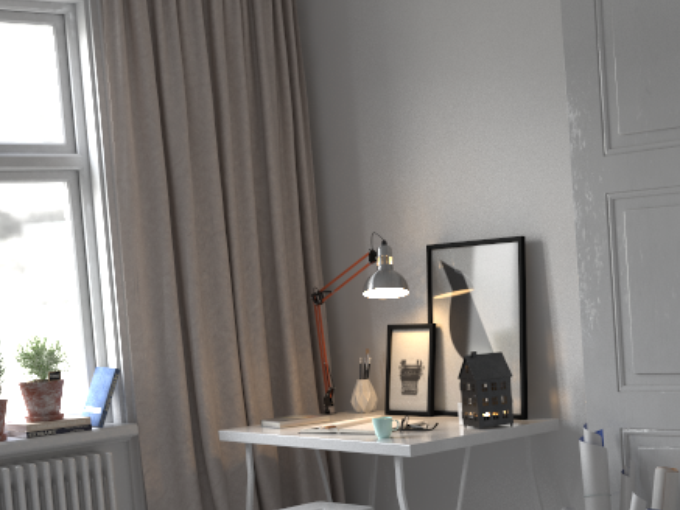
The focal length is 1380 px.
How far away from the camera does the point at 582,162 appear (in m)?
4.22

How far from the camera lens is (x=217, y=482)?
5083mm

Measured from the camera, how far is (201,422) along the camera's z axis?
5090 millimetres

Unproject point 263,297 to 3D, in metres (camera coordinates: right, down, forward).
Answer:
(-0.29, 0.17, 5.42)

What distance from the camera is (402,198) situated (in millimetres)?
5163

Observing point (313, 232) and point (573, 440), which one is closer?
point (573, 440)

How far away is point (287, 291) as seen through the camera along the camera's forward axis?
5.34 m

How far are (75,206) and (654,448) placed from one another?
2312mm

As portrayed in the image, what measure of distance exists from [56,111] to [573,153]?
6.48ft

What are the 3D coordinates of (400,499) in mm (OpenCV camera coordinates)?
(186, 759, 4229)

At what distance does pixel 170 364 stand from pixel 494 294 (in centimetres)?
123

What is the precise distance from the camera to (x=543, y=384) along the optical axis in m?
4.60

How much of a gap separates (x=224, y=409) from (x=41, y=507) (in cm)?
78

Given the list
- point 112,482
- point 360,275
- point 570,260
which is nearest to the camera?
point 570,260

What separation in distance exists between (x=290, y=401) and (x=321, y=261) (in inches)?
24.3

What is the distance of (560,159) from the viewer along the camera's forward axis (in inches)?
177

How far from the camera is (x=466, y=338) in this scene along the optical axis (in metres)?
4.81

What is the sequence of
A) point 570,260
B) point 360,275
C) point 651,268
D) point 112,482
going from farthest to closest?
point 360,275, point 112,482, point 570,260, point 651,268

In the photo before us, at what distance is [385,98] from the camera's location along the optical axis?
205 inches

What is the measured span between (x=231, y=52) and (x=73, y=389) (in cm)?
140

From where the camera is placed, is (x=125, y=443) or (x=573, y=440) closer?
(x=573, y=440)

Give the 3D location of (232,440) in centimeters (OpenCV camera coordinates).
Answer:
(-38, 66, 492)

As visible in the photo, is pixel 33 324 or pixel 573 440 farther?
pixel 33 324
